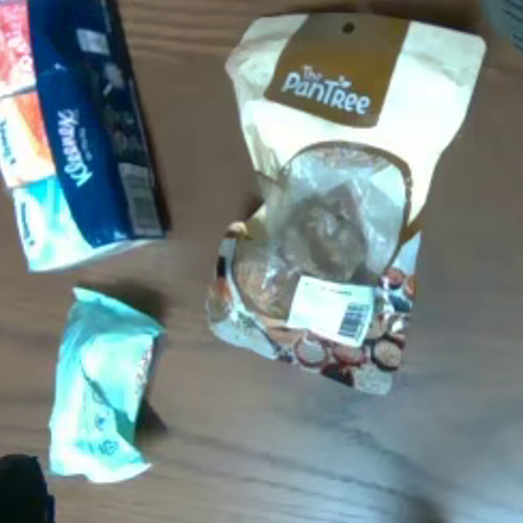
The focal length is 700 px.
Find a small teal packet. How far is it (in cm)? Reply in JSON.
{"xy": [108, 352], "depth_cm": 42.3}
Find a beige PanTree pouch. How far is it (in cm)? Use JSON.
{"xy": [354, 84], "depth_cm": 39.0}
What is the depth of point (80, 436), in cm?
42.5
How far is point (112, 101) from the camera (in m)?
0.433
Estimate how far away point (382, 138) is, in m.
0.395
